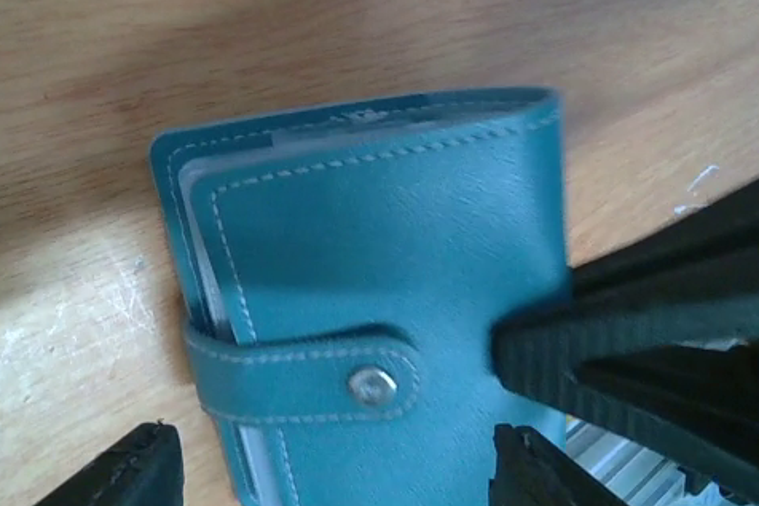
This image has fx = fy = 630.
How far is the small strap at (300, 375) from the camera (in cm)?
13.3
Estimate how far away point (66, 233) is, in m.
0.12
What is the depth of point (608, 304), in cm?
12.4
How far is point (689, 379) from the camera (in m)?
0.14
